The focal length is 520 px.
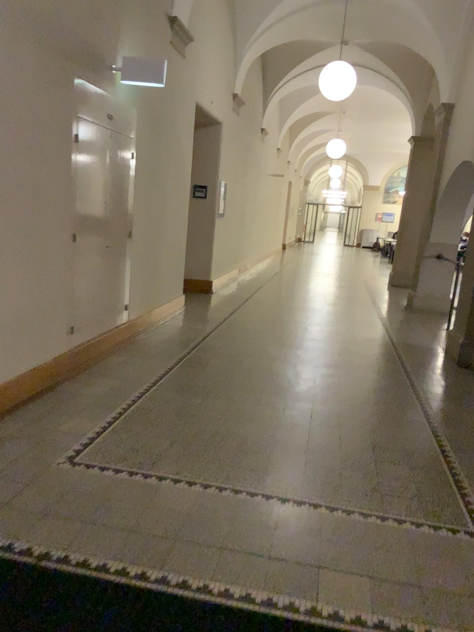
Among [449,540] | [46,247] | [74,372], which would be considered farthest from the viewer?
[74,372]

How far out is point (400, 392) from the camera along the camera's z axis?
4363 millimetres

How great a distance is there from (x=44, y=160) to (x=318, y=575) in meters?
2.87

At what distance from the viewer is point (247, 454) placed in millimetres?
3002

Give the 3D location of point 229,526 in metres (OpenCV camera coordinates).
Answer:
(-0.03, 0.96, 2.31)

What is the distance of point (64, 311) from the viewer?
3.88 meters

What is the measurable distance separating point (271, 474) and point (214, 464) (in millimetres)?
314

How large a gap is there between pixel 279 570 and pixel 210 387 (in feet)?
6.76

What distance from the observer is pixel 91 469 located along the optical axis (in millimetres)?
2691

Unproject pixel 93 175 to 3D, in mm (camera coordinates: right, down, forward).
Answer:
(-1119, -1052, 4117)

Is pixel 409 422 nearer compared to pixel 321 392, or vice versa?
pixel 409 422

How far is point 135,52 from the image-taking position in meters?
4.61

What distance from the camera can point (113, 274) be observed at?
4730mm

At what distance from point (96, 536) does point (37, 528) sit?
25 centimetres

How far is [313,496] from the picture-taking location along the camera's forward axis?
2.62 m

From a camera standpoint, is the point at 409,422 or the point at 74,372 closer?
the point at 409,422

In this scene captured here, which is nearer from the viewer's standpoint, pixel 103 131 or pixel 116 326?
pixel 103 131

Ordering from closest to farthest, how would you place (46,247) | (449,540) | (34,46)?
(449,540) < (34,46) < (46,247)

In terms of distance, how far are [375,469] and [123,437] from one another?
1468 millimetres

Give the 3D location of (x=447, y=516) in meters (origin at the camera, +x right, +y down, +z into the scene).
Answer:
(1.03, 1.01, 2.55)

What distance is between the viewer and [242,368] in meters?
4.59

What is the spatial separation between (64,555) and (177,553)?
0.44 m

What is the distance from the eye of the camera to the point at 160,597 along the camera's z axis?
186 cm
